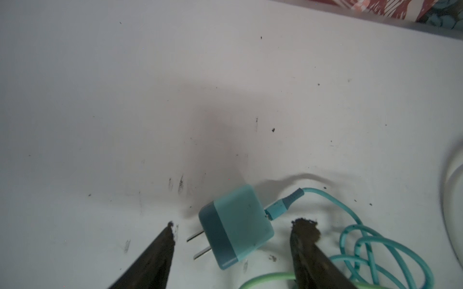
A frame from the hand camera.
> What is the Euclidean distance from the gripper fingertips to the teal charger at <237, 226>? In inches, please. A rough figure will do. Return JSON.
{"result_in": 1}
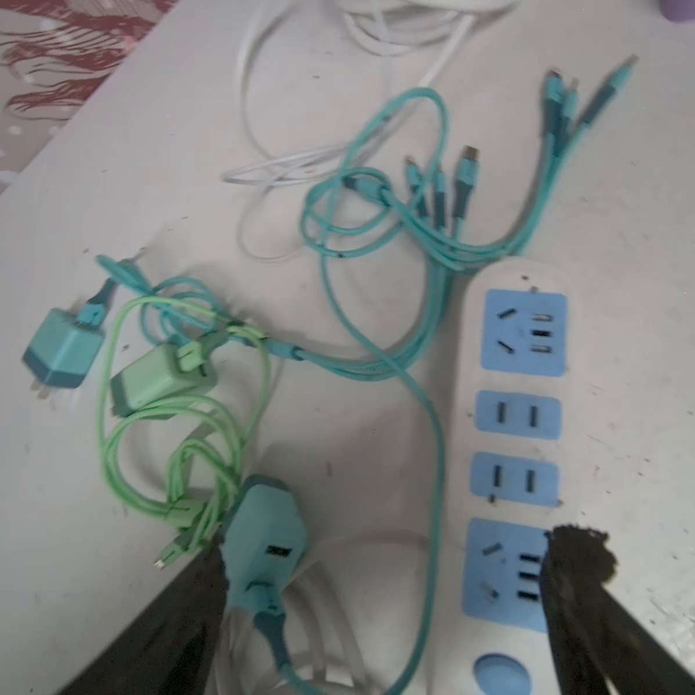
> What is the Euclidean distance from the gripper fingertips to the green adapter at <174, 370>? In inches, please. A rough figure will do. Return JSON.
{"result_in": 7}
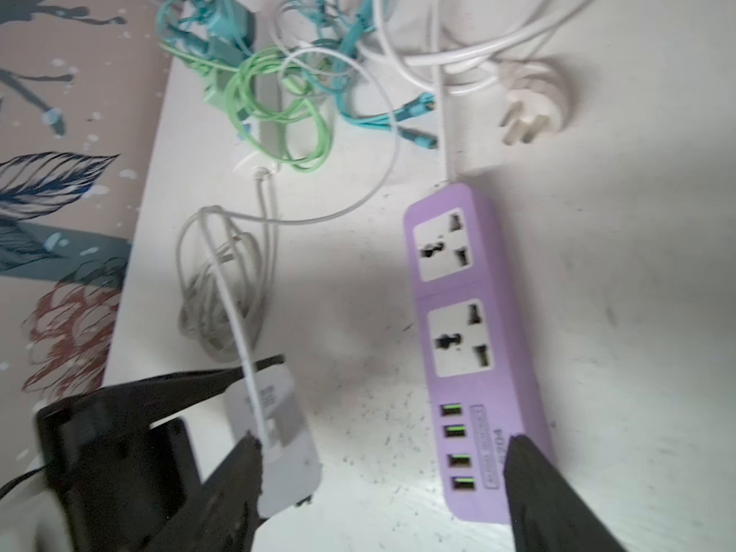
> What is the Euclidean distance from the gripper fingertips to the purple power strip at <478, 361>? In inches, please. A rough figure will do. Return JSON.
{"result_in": 4}
